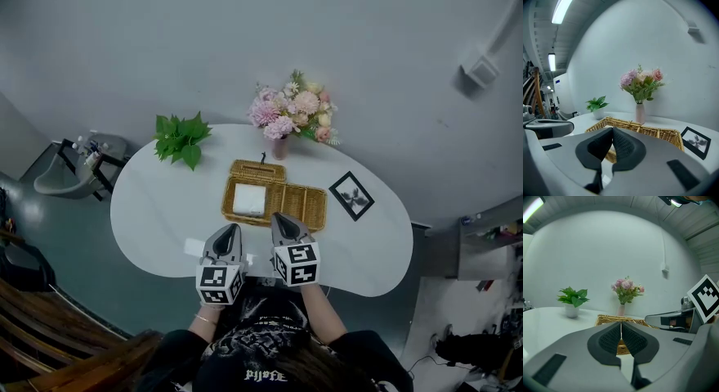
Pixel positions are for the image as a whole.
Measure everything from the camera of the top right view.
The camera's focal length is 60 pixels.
<question>The wicker container at x=653, y=133 or the surface at x=648, y=57, which one's closer? Use a full sentence.</question>
<answer>In this photo, of the surface at x=648, y=57 and the wicker container at x=653, y=133, the one closer to the camera is the wicker container at x=653, y=133.</answer>
<question>From the viewpoint of this shot, is the surface at x=649, y=49 under 60 cm away?</question>
<answer>Yes</answer>
<question>Is the surface at x=627, y=59 or the surface at x=589, y=72 the nearer one? Use a full sentence.</question>
<answer>Comparing how far the surface at x=627, y=59 and the surface at x=589, y=72 are from the camera, the nearer is the surface at x=627, y=59.</answer>
<question>The surface at x=629, y=79 vs the surface at x=585, y=76: is the first one nearer the camera?</question>
<answer>Yes</answer>
<question>What distance is the surface at x=625, y=61 from the camera at? A rough figure will do. Use a full sentence.</question>
<answer>The camera sees the surface at x=625, y=61 at a depth of 43 cm.</answer>
<question>dist the surface at x=627, y=59 to the wicker container at x=653, y=133? A rough figure will do. Use a full sentence.</question>
<answer>The estimated distance from the wicker container at x=653, y=133 to the surface at x=627, y=59 is 49 cm.</answer>
<question>Based on this photo, what's the distance between the surface at x=648, y=57 and the surface at x=629, y=79? A rough figure will do. Use a full sentence.</question>
<answer>The real-world distance between the surface at x=648, y=57 and the surface at x=629, y=79 is approximately 27 cm.</answer>
